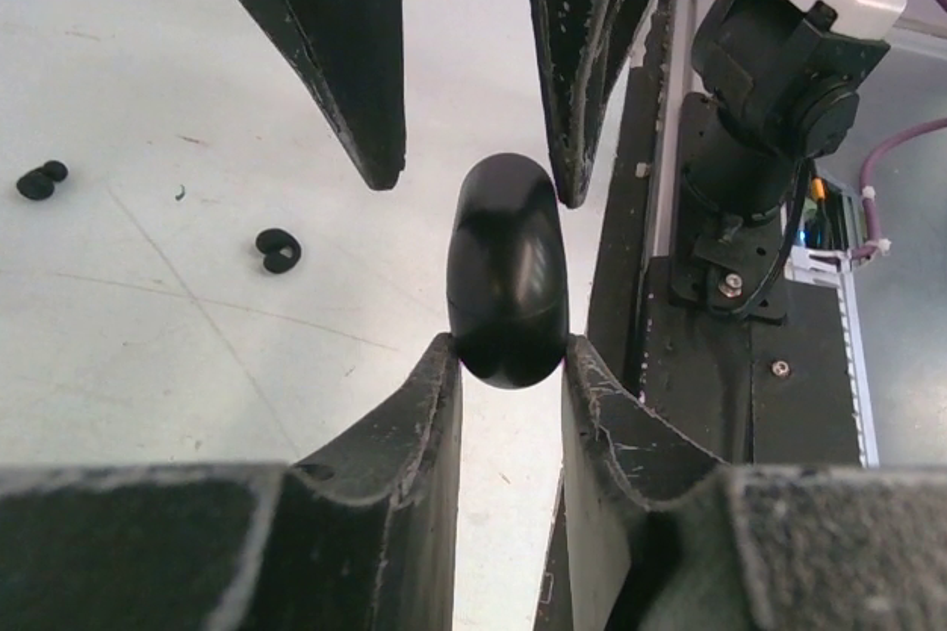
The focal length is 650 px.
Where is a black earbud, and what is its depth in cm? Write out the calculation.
Pixel: (37, 183)
Edges: (26, 196), (60, 162)
Span in pixels = sqrt((60 - 26)^2 + (196 - 162)^2) = 48 px
Physical span: about 2.6 cm
Distance = focal length * physical span / span in pixels = 650 * 2.6 / 48 = 35.2 cm
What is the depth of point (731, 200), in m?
0.402
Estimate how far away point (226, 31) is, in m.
0.484
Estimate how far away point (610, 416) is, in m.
0.096
